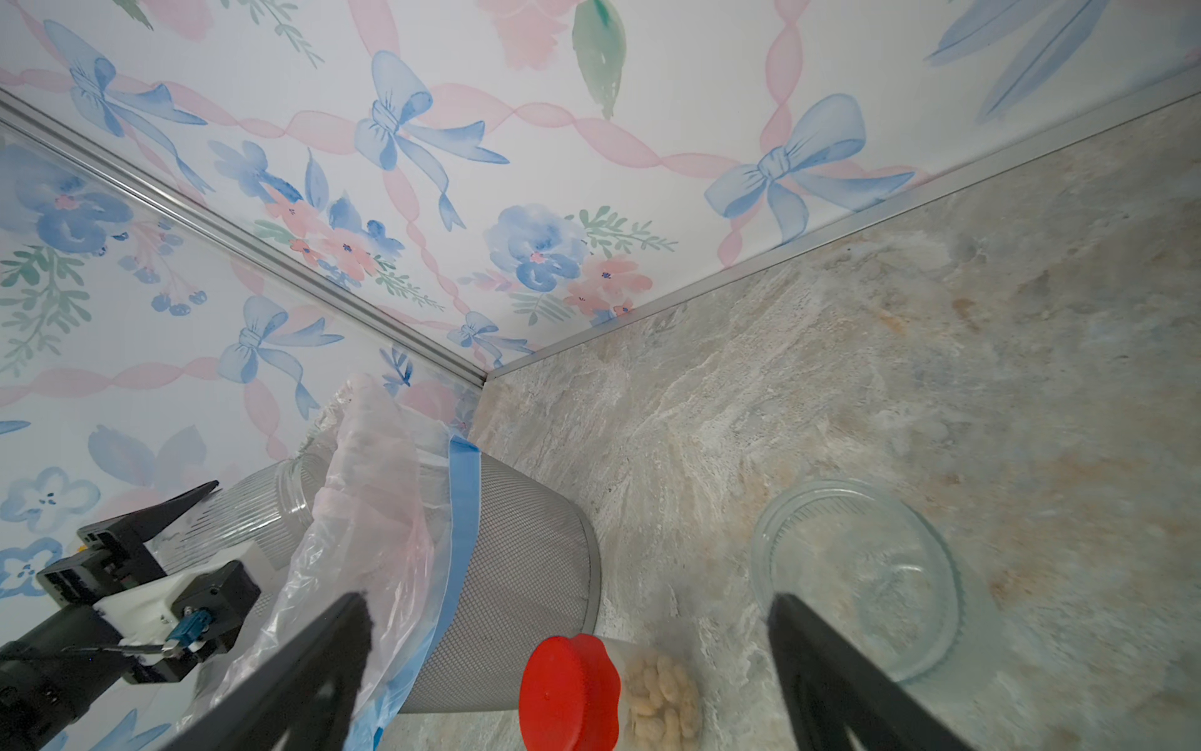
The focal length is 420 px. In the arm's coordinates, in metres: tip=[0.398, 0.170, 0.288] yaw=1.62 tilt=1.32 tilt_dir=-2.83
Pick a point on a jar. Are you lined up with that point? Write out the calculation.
Jar: pixel (610, 694)
Going straight down, the gripper lands at: (926, 726)
Error right in the image ≈ -0.138 m
Error up in the image ≈ 0.015 m
Image right, in the arm's axes = (cos(yaw), sin(yaw)) = (cos(1.62), sin(1.62)) = (-0.049, 0.999)
Image up, in the arm's axes = (-sin(yaw), cos(yaw)) = (-0.999, -0.049)
Move = error right × image right + error up × image up = -0.138 × (-0.049, 0.999) + 0.015 × (-0.999, -0.049) = (-0.008, -0.139) m
New position = tip + move = (0.398, 0.170) + (-0.008, -0.139) = (0.390, 0.031) m
Distance to move = √((-0.008)² + (-0.139)²) = 0.139 m
Lined up (within 0.02 m)? 0.139 ≥ 0.02, so no
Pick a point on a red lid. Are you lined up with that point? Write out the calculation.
Red lid: pixel (569, 681)
Going straight down, the gripper lands at: (926, 726)
Error right in the image ≈ -0.154 m
Error up in the image ≈ 0.021 m
Image right, in the arm's axes = (cos(yaw), sin(yaw)) = (cos(1.62), sin(1.62)) = (-0.049, 0.999)
Image up, in the arm's axes = (-sin(yaw), cos(yaw)) = (-0.999, -0.049)
Move = error right × image right + error up × image up = -0.154 × (-0.049, 0.999) + 0.021 × (-0.999, -0.049) = (-0.013, -0.155) m
New position = tip + move = (0.398, 0.170) + (-0.013, -0.155) = (0.385, 0.015) m
Distance to move = √((-0.013)² + (-0.155)²) = 0.156 m
Lined up (within 0.02 m)? 0.156 ≥ 0.02, so no
